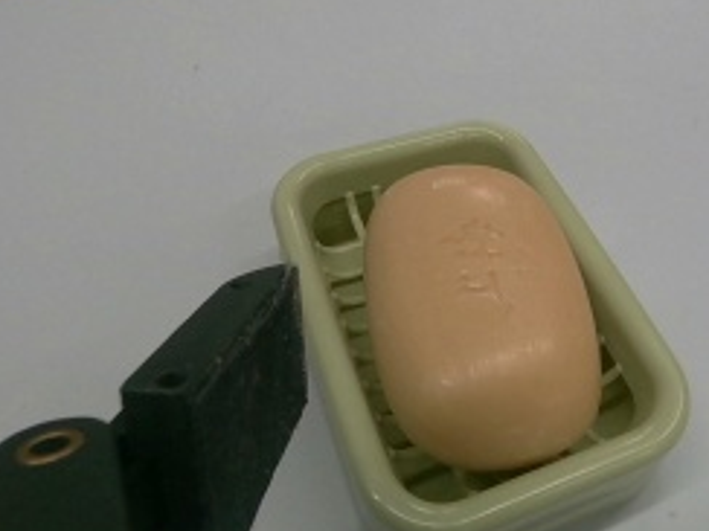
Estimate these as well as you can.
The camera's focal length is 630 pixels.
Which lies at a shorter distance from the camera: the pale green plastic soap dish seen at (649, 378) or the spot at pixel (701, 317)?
the pale green plastic soap dish seen at (649, 378)

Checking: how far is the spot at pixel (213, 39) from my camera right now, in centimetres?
about 29.9 cm

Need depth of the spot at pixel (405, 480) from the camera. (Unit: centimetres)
about 15.9 cm

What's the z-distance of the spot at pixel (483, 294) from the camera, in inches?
about 5.9 in

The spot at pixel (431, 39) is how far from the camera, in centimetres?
about 29.1 cm

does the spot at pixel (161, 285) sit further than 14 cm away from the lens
yes

